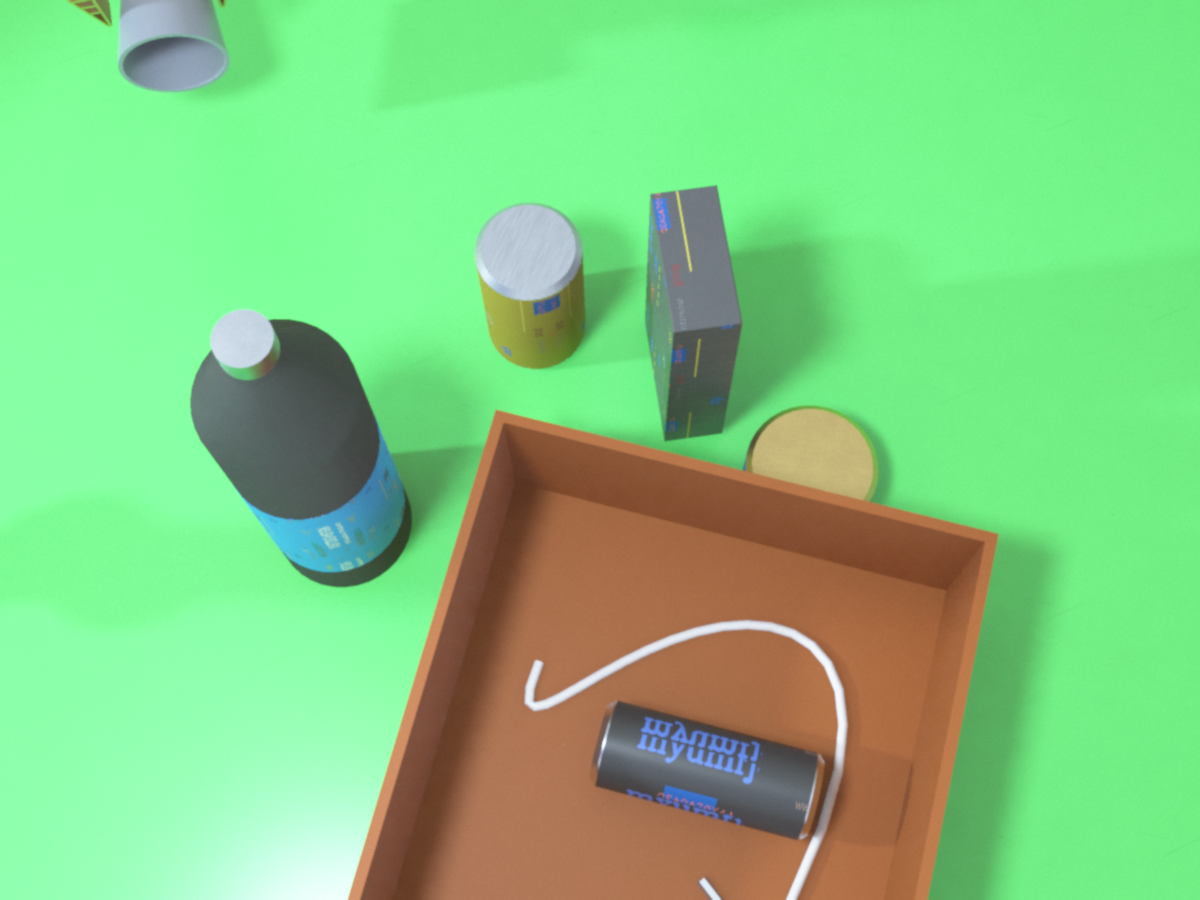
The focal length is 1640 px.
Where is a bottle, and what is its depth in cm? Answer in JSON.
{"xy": [302, 446], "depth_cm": 83.0}
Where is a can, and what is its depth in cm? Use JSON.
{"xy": [532, 284], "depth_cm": 99.3}
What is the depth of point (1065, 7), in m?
1.193
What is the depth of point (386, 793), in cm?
89.8
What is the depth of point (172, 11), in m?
1.032
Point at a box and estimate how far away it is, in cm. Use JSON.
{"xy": [691, 311], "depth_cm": 91.5}
